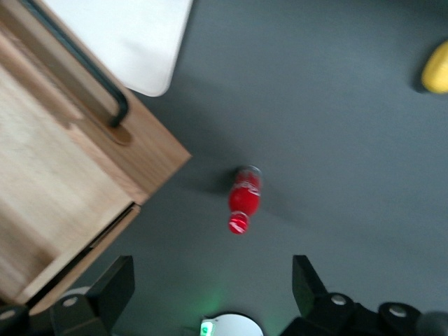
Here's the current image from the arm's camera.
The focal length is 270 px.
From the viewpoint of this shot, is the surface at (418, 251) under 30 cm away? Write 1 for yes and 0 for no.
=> 0
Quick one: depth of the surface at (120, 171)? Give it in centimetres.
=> 24 cm
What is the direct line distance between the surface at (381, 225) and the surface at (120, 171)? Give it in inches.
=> 21 in
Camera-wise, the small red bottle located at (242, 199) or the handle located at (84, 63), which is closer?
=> The handle
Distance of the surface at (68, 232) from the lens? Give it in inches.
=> 16 in
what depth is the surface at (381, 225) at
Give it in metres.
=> 0.57 m
